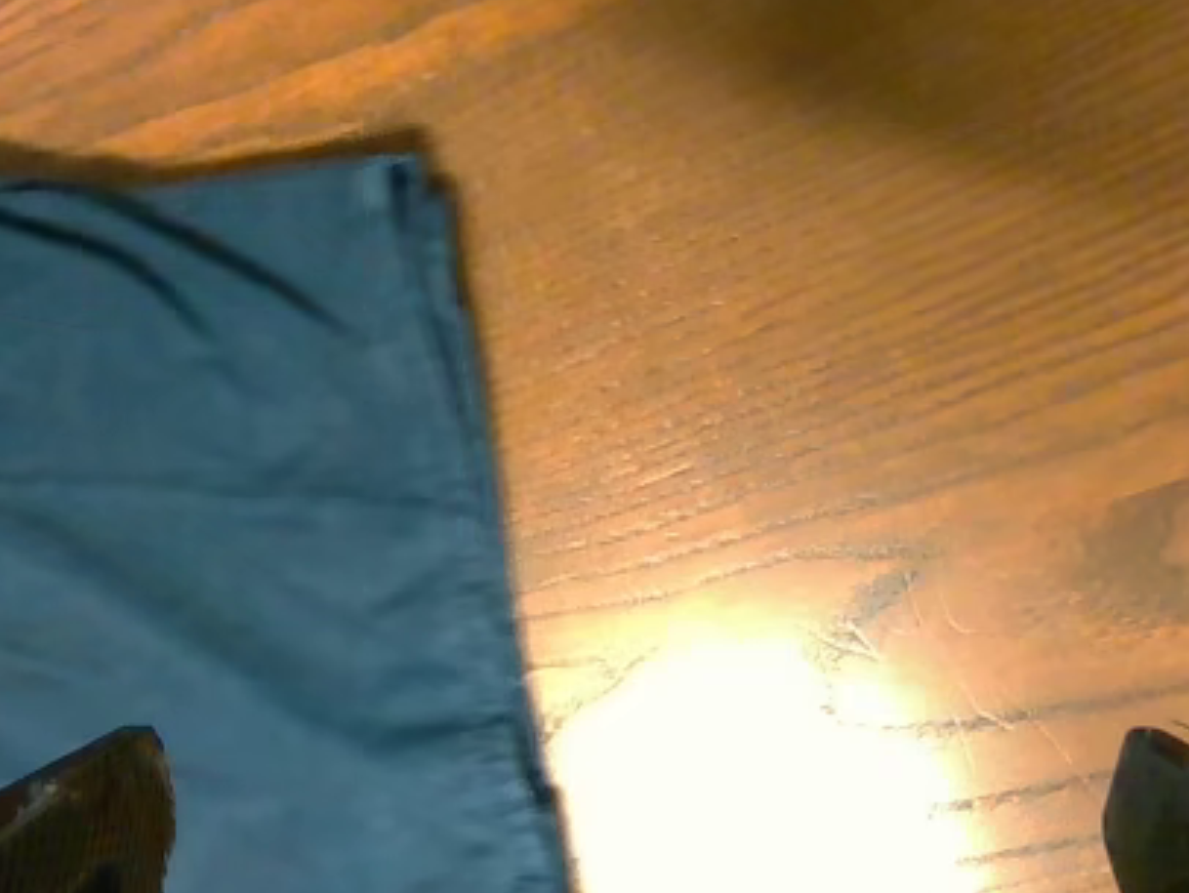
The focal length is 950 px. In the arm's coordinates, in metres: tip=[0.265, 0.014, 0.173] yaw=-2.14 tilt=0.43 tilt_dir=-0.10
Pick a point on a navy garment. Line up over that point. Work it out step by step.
Navy garment: at (101, 466)
Where the gripper would land: (769, 545)
Offset right in the image ~ -0.225 m
Offset up in the image ~ 0.020 m
Image right, in the arm's axes = (cos(yaw), sin(yaw)) = (cos(-2.14), sin(-2.14)) = (-0.539, -0.842)
Image up, in the arm's axes = (-sin(yaw), cos(yaw)) = (0.842, -0.539)
Move = offset right * image right + offset up * image up = -0.225 * (-0.539, -0.842) + 0.020 * (0.842, -0.539) = (0.138, 0.179) m
New position = tip + move = (0.265, 0.014) + (0.138, 0.179) = (0.403, 0.193) m
Distance to move = sqrt(0.138**2 + 0.179**2) = 0.226 m
Lined up to begin with (within 0.02 m)? 0.226 >= 0.02, so no
